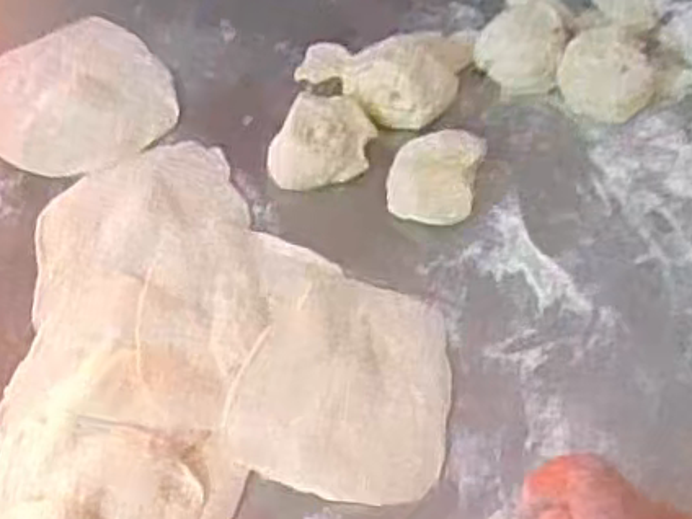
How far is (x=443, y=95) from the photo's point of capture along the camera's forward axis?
554 mm

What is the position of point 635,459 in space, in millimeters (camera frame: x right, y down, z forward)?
(137, 95, 468)

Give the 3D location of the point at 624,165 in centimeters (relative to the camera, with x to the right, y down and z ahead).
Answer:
(15.5, -5.2, 55.0)

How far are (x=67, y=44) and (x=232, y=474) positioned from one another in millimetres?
288

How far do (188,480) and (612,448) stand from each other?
0.201 meters

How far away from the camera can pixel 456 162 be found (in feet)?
1.716

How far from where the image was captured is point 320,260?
51.7cm

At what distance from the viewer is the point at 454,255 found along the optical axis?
1.715 feet

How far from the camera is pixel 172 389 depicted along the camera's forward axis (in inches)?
18.47

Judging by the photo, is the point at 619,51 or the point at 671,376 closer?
the point at 671,376

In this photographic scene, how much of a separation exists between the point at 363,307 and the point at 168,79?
18.9 centimetres

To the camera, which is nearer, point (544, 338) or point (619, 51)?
point (544, 338)

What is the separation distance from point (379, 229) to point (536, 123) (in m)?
0.115

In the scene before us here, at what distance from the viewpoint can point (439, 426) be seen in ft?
1.546

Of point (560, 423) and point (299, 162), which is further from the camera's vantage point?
point (299, 162)

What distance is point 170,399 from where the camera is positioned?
46.7 cm

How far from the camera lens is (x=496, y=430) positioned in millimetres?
474

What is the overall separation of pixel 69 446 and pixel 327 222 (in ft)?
0.587

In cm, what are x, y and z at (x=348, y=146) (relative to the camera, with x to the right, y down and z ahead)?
(0.1, -6.2, 53.7)

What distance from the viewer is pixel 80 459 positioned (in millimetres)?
448

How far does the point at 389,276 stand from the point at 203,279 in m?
0.098
